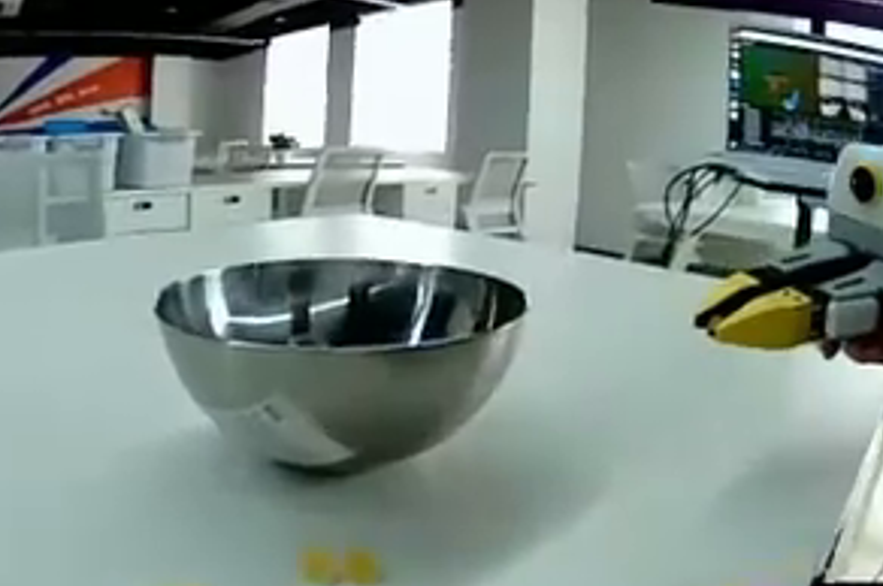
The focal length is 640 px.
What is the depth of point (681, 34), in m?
4.613
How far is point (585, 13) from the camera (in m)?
4.736
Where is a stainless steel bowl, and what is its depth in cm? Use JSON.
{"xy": [337, 363], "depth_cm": 24.7}
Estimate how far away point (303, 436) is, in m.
0.263
